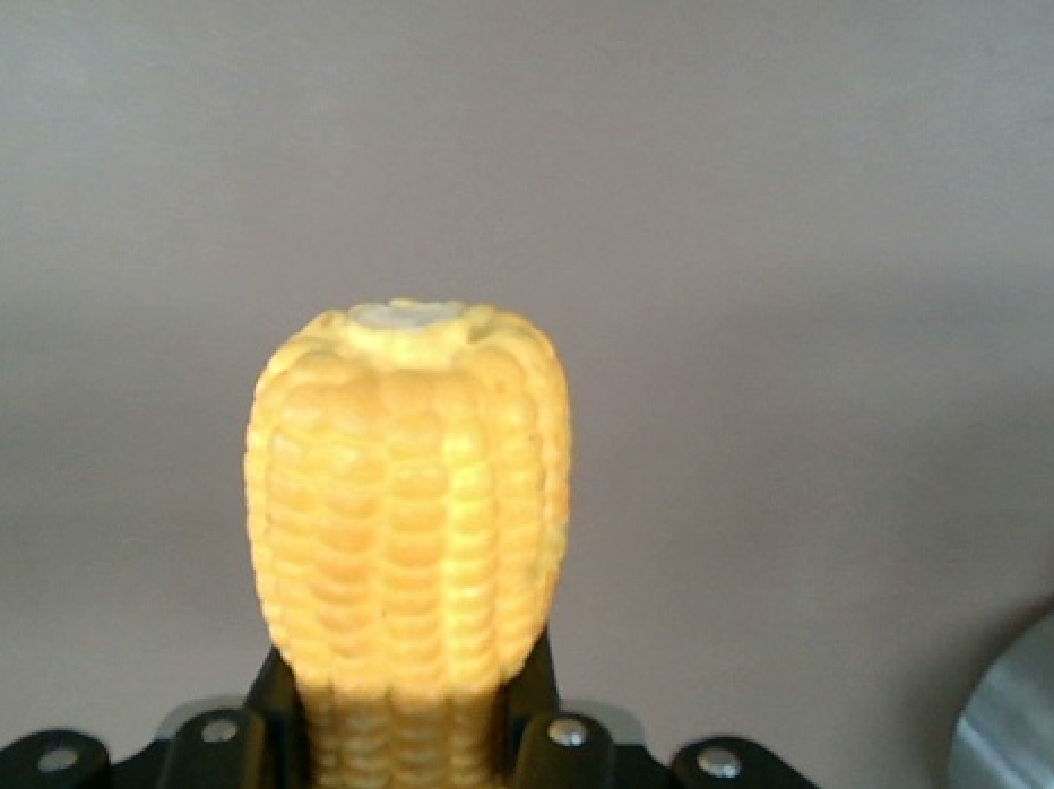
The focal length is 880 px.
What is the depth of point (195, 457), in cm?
45.6
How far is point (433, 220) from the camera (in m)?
0.423
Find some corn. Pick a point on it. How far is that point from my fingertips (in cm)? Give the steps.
Where the fingertips would meet: pixel (420, 665), depth ≈ 16.4 cm
Corn: pixel (410, 439), depth ≈ 11.5 cm
Forward = object depth - fingertip depth = 11.5 - 16.4 = -4.9 cm
Right of the fingertips ≈ 0.2 cm
Down from the fingertips ≈ -4.8 cm
Distance = √(forward² + right² + down²) = √((-4.9)² + 0.2² + (-4.8)²) = 6.9 cm
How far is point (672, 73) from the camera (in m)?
0.403
